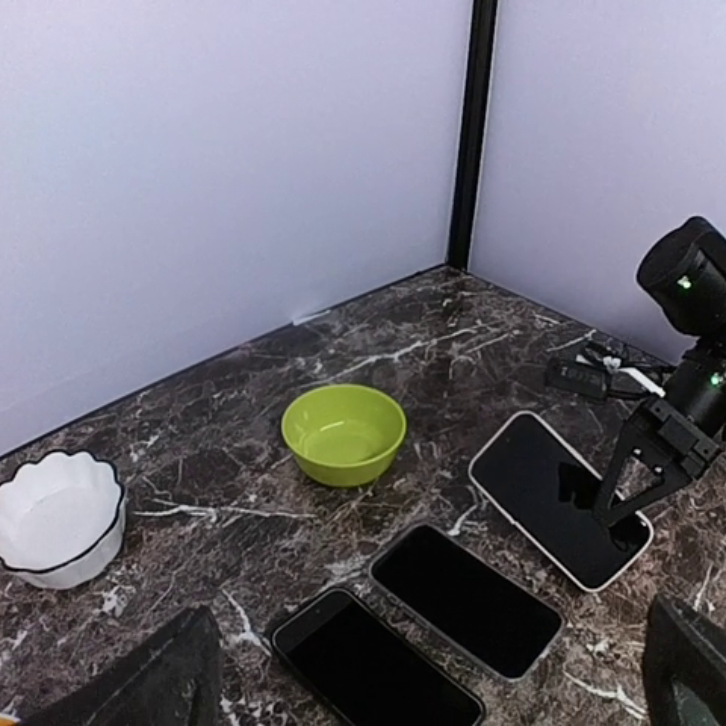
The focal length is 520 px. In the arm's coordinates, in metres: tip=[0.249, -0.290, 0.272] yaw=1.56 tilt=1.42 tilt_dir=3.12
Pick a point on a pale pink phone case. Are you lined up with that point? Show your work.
Pale pink phone case: at (634, 546)
Going straight down, the gripper lands: below the image
Offset right in the image ~ 0.176 m
Offset up in the image ~ 0.184 m
Image right, in the arm's axes = (cos(yaw), sin(yaw)) = (cos(1.56), sin(1.56)) = (0.011, 1.000)
Image up, in the arm's axes = (-sin(yaw), cos(yaw)) = (-1.000, 0.011)
Move = offset right * image right + offset up * image up = 0.176 * (0.011, 1.000) + 0.184 * (-1.000, 0.011) = (-0.182, 0.178) m
Target = tip + move = (0.249, -0.290) + (-0.182, 0.178) = (0.067, -0.112) m
Length of the move = sqrt((-0.182)**2 + 0.178**2) = 0.255 m
Lined up (within 0.02 m)? 0.255 >= 0.02, so no
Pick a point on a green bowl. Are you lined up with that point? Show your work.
Green bowl: at (342, 433)
Going straight down, the gripper lands: below the image
Offset right in the image ~ -0.068 m
Offset up in the image ~ 0.341 m
Image right, in the arm's axes = (cos(yaw), sin(yaw)) = (cos(1.56), sin(1.56)) = (0.011, 1.000)
Image up, in the arm's axes = (-sin(yaw), cos(yaw)) = (-1.000, 0.011)
Move = offset right * image right + offset up * image up = -0.068 * (0.011, 1.000) + 0.341 * (-1.000, 0.011) = (-0.342, -0.064) m
Target = tip + move = (0.249, -0.290) + (-0.342, -0.064) = (-0.093, -0.354) m
Length of the move = sqrt((-0.342)**2 + (-0.064)**2) = 0.348 m
Lined up (within 0.02 m)? 0.348 >= 0.02, so no
